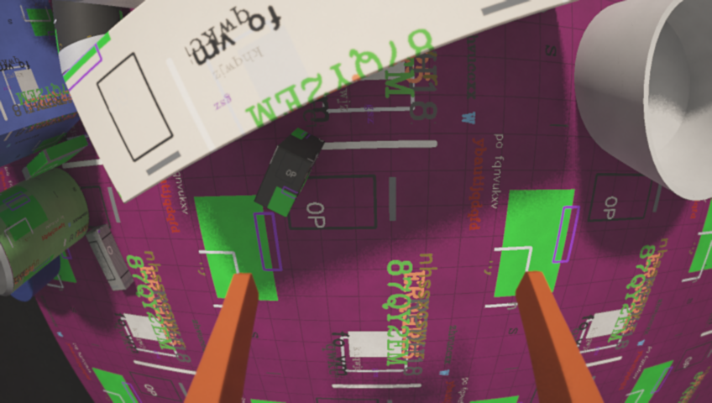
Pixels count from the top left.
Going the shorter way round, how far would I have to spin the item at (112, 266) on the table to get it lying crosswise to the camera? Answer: 77°
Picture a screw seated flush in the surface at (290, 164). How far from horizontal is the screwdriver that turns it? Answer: 90°
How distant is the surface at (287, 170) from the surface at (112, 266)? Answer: 21.2 cm
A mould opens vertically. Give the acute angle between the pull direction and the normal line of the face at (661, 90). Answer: 0°
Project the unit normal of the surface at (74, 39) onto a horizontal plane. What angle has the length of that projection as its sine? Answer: 15°
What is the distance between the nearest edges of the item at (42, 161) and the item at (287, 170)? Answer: 17.3 cm
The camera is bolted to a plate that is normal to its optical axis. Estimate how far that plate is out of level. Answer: 22°
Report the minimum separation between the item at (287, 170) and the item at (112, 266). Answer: 17.4 cm
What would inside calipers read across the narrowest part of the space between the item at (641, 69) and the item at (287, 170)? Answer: 17.8 cm
